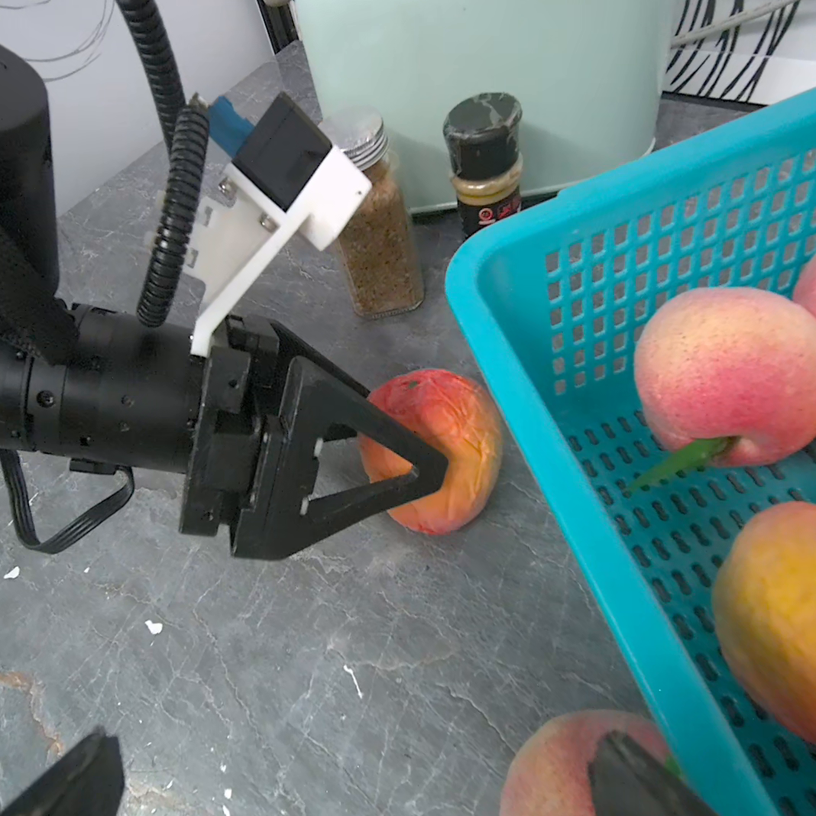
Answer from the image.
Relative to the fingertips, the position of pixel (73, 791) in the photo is lower.
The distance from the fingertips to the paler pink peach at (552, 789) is 9.4 centimeters.
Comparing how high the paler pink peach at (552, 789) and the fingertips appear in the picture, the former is lower.
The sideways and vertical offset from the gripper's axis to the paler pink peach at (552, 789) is 5.6 centimeters to the right and 7.1 centimeters down.
